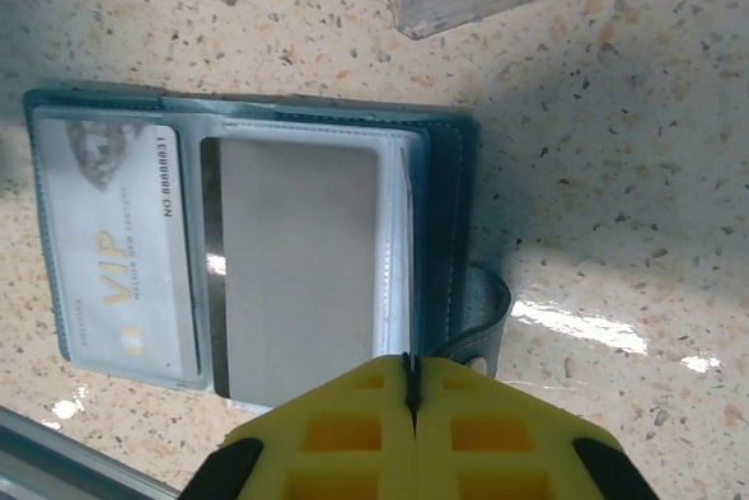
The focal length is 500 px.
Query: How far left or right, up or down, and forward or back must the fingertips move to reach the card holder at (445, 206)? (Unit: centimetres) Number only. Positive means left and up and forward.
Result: -0.8, 1.3, 4.9
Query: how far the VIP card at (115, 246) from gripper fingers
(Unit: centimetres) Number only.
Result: 12.2
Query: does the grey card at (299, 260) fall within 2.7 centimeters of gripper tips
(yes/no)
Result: no
